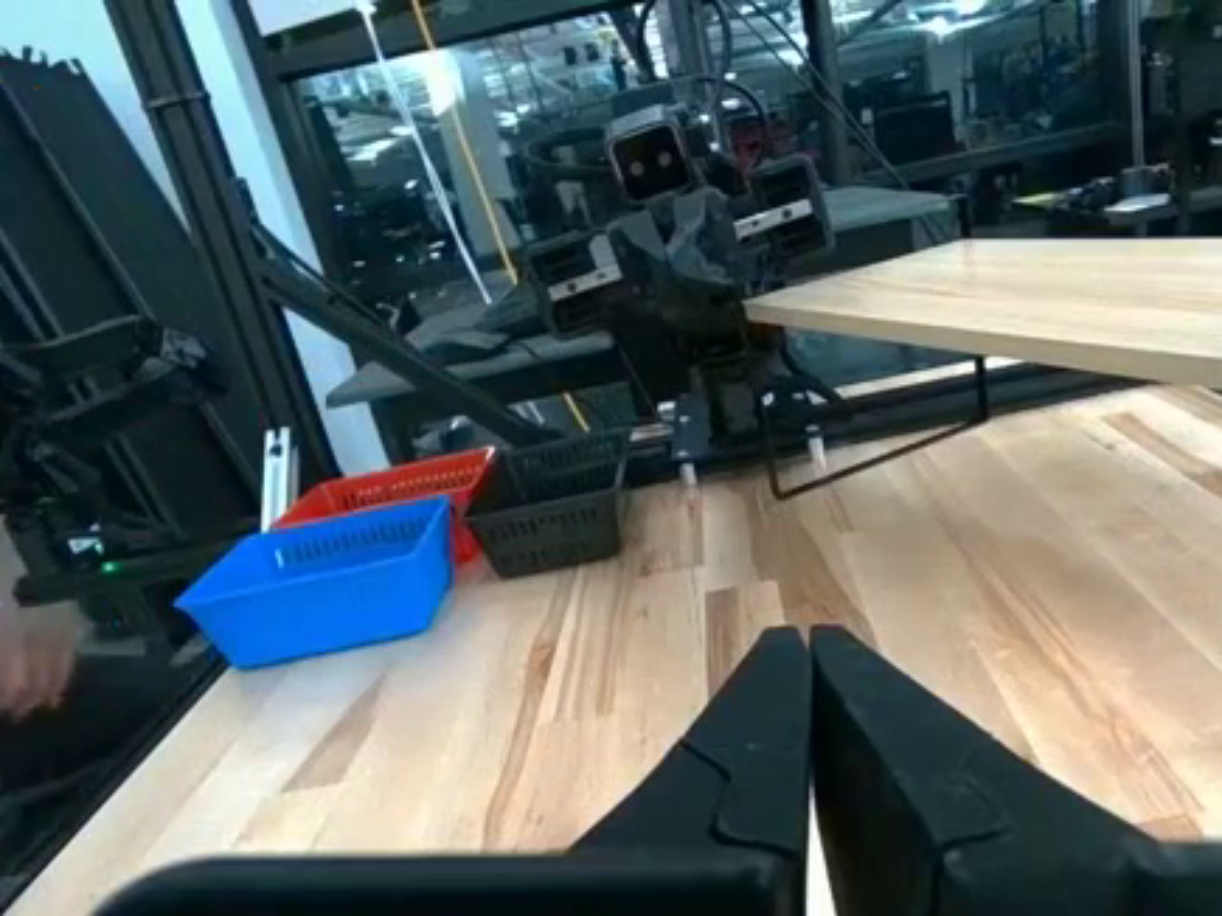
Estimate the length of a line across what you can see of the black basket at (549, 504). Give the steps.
True span: about 10.5 cm
Opposite edges: (470, 522), (622, 493)
Apparent span = sqrt((622 - 470)^2 + (522 - 493)^2) = 155 px
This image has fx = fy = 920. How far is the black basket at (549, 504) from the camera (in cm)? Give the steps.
Distance = focal length * true span / apparent span = 920 * 10.5 / 155 = 62.3 cm
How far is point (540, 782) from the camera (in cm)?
41.1
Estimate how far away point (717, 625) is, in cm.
51.5
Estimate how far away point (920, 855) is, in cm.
6.4
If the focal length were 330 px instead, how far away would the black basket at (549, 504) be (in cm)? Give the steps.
Distance = focal length * true span / apparent span = 330 * 10.5 / 155 = 22.4 cm
